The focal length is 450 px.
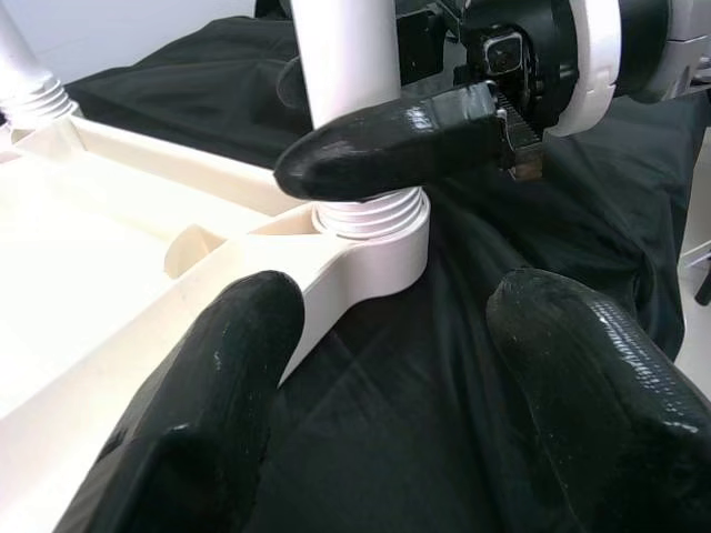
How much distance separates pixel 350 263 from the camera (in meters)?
0.20

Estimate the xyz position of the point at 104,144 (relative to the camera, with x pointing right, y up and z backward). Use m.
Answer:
(-0.178, 0.086, -0.321)

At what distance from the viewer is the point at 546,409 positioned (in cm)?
7.8

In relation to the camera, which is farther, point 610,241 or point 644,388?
point 610,241

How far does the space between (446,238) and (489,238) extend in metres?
0.02

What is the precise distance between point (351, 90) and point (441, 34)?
0.185 feet

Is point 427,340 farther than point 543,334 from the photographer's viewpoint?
Yes

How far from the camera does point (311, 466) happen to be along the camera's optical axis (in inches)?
6.48

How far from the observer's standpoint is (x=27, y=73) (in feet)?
1.05

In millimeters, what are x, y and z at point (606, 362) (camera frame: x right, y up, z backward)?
(35, -14, -63)

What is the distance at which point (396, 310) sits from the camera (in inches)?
8.38

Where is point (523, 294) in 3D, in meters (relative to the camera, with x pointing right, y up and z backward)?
(0.032, -0.006, -0.087)

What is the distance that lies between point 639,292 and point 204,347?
200mm

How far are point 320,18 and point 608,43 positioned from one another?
0.290 feet

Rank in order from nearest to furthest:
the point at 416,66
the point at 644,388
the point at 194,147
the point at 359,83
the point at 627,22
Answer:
the point at 644,388
the point at 627,22
the point at 359,83
the point at 416,66
the point at 194,147

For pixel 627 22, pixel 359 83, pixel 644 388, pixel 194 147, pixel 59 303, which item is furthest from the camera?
pixel 194 147

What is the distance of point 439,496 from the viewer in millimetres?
151

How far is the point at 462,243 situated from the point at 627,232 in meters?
0.08

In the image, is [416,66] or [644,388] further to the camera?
[416,66]

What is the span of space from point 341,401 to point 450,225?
0.12 meters

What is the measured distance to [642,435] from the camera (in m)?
0.06

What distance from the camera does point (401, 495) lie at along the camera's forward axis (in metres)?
0.15

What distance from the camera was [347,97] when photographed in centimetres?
16.1
